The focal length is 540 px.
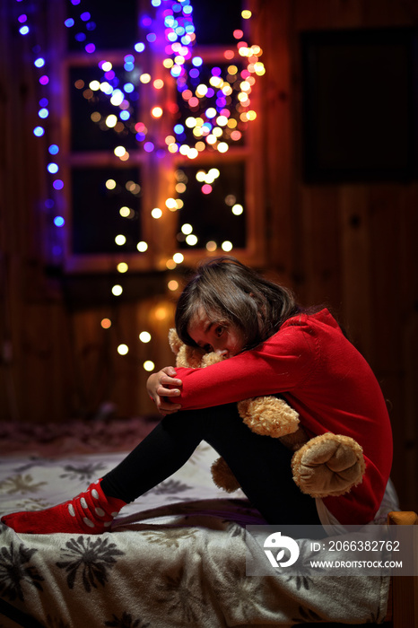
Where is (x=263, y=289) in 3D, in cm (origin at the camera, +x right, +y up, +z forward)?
(11, 5, 111)

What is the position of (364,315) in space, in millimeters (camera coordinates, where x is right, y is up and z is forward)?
(674, -6, 2346)

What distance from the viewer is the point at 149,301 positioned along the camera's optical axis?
2311 mm

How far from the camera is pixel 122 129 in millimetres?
2318

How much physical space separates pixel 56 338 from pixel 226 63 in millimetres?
1386

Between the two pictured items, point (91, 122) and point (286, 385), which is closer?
point (286, 385)

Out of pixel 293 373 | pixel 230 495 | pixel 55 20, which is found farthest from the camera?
pixel 55 20

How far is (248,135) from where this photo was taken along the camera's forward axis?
91.9 inches

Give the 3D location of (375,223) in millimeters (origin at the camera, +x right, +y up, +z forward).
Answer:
(721, 391, 2348)

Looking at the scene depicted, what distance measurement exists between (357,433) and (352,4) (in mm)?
2060

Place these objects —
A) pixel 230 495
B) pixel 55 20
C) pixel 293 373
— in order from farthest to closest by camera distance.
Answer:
pixel 55 20, pixel 230 495, pixel 293 373

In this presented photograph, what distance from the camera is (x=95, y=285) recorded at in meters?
2.30

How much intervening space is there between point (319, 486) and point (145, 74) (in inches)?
76.8

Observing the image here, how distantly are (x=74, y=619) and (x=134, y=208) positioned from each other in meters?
1.71

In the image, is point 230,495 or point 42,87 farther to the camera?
point 42,87

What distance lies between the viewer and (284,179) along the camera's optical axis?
233cm

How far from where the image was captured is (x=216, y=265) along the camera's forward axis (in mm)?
1137

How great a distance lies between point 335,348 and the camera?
101 cm

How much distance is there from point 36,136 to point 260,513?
1.87m

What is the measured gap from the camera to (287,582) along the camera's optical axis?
92cm

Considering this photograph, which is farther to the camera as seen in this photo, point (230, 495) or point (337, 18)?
point (337, 18)

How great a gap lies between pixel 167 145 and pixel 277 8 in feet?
2.45

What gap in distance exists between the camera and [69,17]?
2305 millimetres
